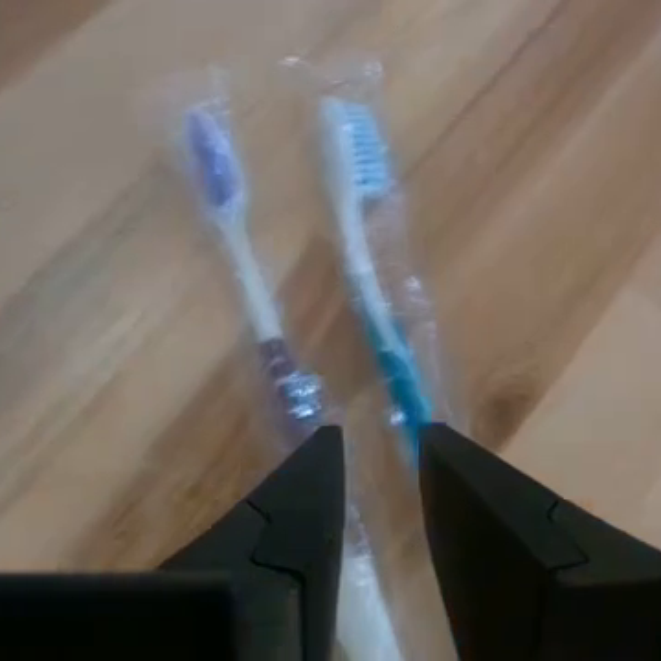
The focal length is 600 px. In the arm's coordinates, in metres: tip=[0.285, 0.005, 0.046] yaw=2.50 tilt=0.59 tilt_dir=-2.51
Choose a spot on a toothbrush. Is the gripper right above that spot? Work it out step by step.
Toothbrush: at (358, 173)
Spot straight below the gripper: (331, 448)
Error right in the picture ~ 0.008 m
Error up in the picture ~ 0.081 m
Picture right, in the arm's axes = (cos(yaw), sin(yaw)) = (cos(2.50), sin(2.50)) = (-0.801, 0.598)
Picture up, in the arm's axes = (-sin(yaw), cos(yaw)) = (-0.598, -0.801)
Move = error right * picture right + error up * picture up = 0.008 * (-0.801, 0.598) + 0.081 * (-0.598, -0.801) = (-0.055, -0.060) m
Goal = tip + move = (0.285, 0.005) + (-0.055, -0.060) = (0.230, -0.055) m
Distance to move = sqrt((-0.055)**2 + (-0.060)**2) = 0.081 m
Lined up (within 0.02 m)? 0.081 >= 0.02, so no
